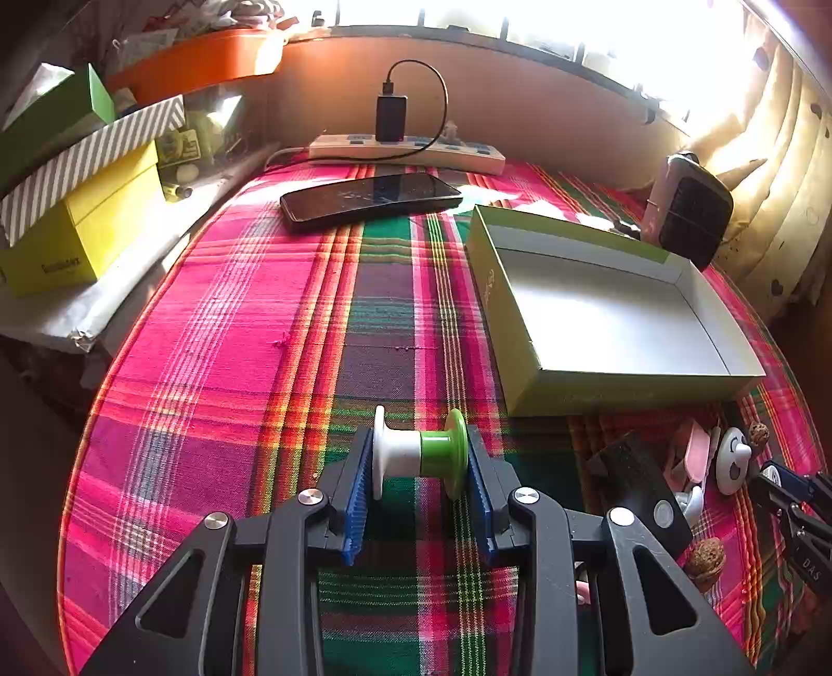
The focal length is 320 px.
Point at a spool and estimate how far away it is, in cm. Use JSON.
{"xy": [400, 451], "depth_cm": 10.2}
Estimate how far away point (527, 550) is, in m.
0.063
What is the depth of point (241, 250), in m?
0.209
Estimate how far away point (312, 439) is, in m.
0.128
